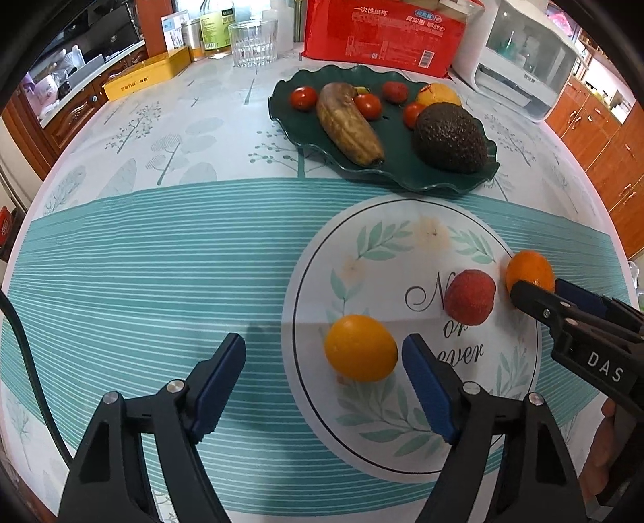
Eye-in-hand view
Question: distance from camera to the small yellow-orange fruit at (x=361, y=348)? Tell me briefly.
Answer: The small yellow-orange fruit at (x=361, y=348) sits about 0.108 metres away.

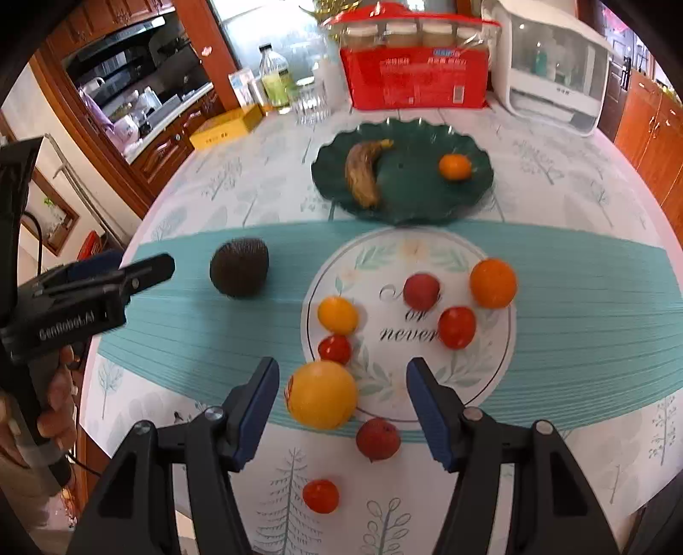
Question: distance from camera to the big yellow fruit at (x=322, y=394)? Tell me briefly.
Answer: The big yellow fruit at (x=322, y=394) sits about 0.167 metres away.

